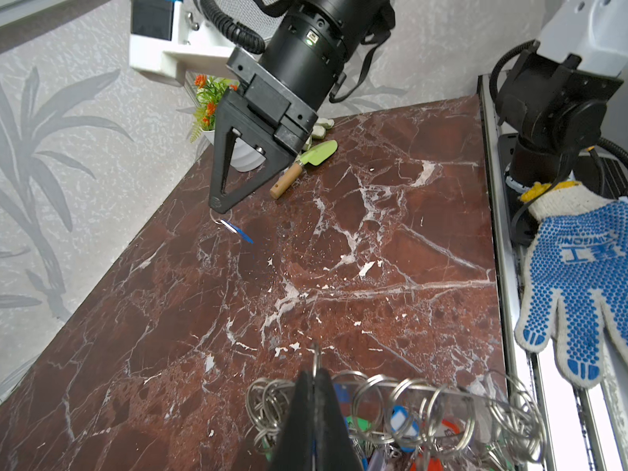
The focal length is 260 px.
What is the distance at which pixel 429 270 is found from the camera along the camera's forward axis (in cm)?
33.5

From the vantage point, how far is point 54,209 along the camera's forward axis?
524 millimetres

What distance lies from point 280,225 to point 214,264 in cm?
13.3

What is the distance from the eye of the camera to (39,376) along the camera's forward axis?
446 mm

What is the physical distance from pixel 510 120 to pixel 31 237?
0.784 m

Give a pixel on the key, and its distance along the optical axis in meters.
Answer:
(239, 234), 0.499 meters

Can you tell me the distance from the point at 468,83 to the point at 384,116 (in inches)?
7.49

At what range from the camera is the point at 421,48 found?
55.3 centimetres

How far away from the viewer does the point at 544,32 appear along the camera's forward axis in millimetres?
255

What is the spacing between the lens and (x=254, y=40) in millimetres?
188

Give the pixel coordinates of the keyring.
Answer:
(440, 407)

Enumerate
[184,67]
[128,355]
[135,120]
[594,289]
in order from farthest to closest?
[135,120] > [128,355] > [594,289] > [184,67]

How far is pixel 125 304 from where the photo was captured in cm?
48.5

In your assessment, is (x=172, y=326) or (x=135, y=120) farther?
(x=135, y=120)

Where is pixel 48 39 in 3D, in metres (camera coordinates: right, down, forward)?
(-0.509, -0.353, 0.506)

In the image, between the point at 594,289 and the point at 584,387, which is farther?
the point at 594,289

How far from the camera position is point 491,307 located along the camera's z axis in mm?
286

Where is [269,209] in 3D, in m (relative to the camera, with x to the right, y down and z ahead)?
(-0.086, -0.047, 0.516)

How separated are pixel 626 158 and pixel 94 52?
3.076 feet
